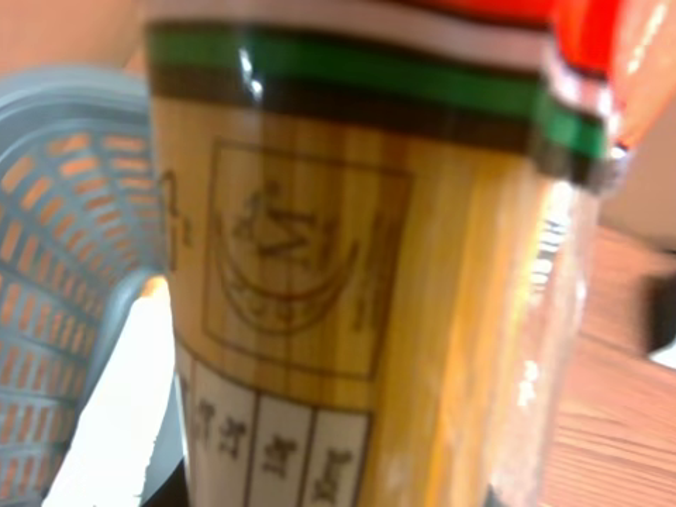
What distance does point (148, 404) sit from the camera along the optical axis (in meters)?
0.418

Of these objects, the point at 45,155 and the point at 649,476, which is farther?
the point at 649,476

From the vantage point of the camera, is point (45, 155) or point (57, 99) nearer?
point (57, 99)

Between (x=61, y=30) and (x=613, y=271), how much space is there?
79.2cm

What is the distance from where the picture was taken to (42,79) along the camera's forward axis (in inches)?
9.82

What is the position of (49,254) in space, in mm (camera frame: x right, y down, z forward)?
(-216, 1, 329)

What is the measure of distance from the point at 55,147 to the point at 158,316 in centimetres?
20.9

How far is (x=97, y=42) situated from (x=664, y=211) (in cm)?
76.5

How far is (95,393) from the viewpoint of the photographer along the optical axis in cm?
41.4

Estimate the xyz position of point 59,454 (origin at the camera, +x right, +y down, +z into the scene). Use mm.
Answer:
(-248, 179, 390)

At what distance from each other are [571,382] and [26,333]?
570 millimetres

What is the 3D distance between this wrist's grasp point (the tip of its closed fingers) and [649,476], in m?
0.612

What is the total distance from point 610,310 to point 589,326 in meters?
0.042

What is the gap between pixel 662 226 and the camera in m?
0.628

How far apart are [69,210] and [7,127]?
88 mm

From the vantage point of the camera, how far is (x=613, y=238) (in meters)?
0.647

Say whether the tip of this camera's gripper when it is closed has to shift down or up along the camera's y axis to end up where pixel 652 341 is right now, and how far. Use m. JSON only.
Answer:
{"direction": "down", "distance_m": 0.077}

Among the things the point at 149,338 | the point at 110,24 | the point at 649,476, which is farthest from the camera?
the point at 110,24

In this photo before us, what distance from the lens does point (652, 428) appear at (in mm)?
558

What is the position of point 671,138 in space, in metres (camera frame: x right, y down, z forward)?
(0.365, -0.126, 0.518)

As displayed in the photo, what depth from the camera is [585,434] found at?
1.763 ft

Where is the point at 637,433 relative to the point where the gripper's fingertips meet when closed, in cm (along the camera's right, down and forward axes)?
(35.7, 17.7, 45.7)

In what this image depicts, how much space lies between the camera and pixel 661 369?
58.9cm

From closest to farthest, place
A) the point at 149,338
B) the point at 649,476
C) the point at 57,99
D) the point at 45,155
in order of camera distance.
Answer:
the point at 57,99, the point at 45,155, the point at 149,338, the point at 649,476

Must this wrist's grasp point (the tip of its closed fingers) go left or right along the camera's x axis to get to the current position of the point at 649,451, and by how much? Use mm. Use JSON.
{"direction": "right", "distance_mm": 369}

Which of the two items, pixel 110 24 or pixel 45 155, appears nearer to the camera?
pixel 45 155

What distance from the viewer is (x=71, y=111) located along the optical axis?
260 mm
